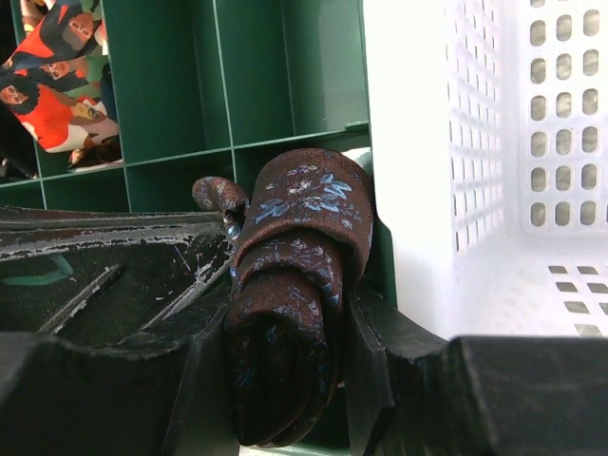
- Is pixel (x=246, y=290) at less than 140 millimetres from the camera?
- yes
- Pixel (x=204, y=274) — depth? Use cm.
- 11.5 centimetres
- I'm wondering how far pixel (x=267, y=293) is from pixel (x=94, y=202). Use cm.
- 14.6 centimetres
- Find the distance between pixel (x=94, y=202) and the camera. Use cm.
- 19.1 centimetres
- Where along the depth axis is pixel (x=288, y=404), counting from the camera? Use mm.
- 91 millimetres
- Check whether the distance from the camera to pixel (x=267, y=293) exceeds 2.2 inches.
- yes
